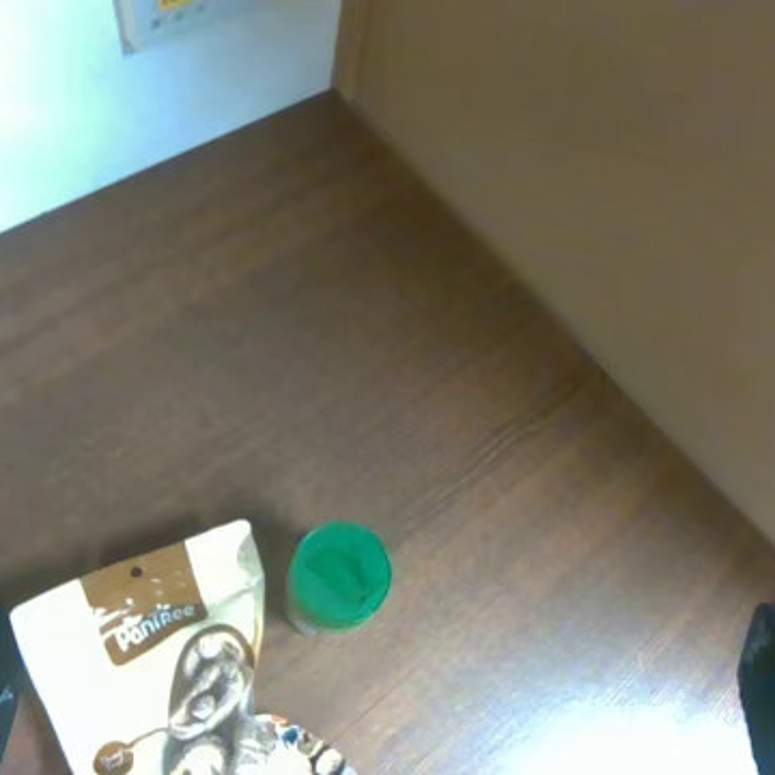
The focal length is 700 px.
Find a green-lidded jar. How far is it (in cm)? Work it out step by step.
Position in the image: (341, 562)
Edges: (334, 524), (343, 629)
Apparent size = sqrt((343 - 334)^2 + (629 - 524)^2) = 105 px
Actual size ≈ 6.6 cm
Distance = focal length * actual size / apparent size = 700 * 6.6 / 105 = 44.0 cm
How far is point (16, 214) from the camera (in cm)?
60.2
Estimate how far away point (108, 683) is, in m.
0.446
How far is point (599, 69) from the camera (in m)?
0.513
